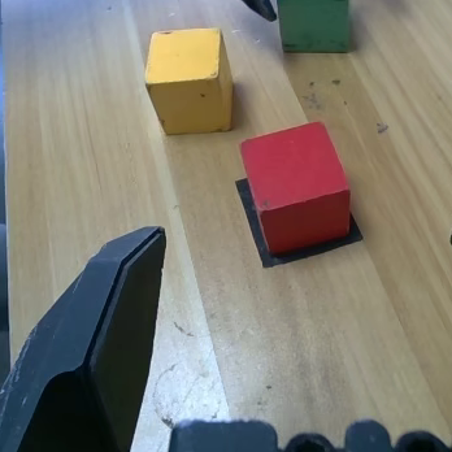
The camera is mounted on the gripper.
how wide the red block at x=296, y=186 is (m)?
Maybe 0.041 m.

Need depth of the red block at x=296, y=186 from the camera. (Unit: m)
The red block at x=296, y=186 sits about 0.222 m away.

